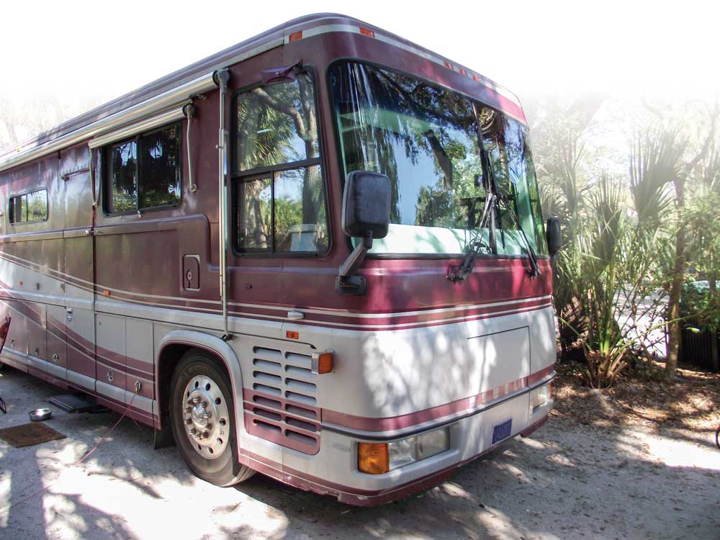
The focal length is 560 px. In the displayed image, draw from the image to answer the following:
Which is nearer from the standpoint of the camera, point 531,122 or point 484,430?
point 484,430

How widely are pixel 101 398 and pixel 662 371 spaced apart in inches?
241

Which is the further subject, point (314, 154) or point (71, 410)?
point (71, 410)

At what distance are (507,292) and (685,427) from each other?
9.91 ft

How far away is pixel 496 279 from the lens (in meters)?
3.88

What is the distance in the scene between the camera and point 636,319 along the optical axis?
650 cm

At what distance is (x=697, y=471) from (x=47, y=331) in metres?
6.50

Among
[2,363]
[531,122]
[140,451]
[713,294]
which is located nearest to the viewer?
[140,451]

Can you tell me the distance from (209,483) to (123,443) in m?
1.36

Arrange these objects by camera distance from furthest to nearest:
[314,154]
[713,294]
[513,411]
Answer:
[713,294] → [513,411] → [314,154]

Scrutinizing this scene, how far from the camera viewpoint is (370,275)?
307 cm

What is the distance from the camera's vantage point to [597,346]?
6.56m

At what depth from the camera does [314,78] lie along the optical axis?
334cm

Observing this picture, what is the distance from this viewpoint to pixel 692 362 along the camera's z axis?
293 inches

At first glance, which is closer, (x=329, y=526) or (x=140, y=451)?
(x=329, y=526)

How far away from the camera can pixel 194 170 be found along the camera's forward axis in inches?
165

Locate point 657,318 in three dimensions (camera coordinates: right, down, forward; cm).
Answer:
(357, 58, 676)

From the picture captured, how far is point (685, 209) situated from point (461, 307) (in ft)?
13.0

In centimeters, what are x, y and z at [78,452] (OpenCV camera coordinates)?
(-246, 159, 491)

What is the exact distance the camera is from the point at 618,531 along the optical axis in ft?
11.9

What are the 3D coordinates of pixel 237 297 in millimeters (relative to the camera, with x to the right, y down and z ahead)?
(-830, 187, 3814)

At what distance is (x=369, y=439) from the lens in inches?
121

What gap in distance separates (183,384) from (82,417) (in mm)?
2261
